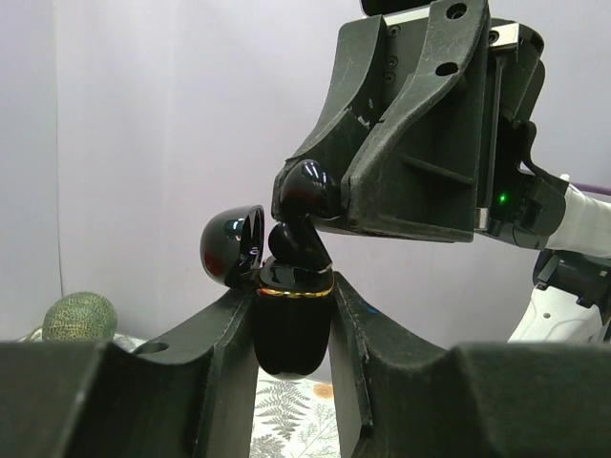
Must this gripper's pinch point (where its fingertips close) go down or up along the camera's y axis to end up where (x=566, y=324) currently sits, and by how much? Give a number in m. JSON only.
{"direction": "down", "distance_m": 0.085}

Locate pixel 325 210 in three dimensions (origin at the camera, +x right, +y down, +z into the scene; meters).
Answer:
(0.007, -0.006, 0.095)

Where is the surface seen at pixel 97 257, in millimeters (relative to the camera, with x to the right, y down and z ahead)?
(-427, 53, 794)

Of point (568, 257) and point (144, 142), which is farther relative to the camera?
point (144, 142)

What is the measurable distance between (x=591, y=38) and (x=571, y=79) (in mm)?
58

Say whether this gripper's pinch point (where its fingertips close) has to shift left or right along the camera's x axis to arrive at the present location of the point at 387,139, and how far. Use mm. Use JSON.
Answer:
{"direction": "right", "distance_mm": 27}

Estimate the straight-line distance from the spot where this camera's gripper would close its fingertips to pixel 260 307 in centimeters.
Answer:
4.0

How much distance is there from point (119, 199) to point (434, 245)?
2.014 feet

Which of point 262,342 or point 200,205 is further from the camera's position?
point 200,205

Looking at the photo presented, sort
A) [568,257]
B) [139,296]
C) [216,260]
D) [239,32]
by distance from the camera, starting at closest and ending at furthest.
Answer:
1. [216,260]
2. [568,257]
3. [239,32]
4. [139,296]

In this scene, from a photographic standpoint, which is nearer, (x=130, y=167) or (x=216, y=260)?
(x=216, y=260)

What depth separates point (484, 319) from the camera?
2.188 feet

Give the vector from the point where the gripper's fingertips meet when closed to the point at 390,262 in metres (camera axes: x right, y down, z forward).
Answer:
(0.169, 0.037, 0.528)

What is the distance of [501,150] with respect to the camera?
0.256 metres

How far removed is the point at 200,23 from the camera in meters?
0.640

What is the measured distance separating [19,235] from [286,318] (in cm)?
80.0

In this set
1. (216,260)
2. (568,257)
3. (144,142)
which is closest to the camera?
(216,260)

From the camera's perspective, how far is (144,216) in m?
0.750

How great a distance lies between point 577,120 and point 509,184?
45.0 centimetres

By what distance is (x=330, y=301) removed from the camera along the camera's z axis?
112 millimetres

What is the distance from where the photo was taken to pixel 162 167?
717 millimetres

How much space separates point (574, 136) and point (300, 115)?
436 millimetres

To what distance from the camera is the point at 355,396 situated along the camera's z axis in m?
0.068

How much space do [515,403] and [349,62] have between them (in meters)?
0.160

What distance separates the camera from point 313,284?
11.2 cm

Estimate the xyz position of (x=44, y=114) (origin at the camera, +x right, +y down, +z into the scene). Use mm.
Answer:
(-489, -226, 713)

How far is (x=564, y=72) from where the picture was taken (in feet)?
1.841
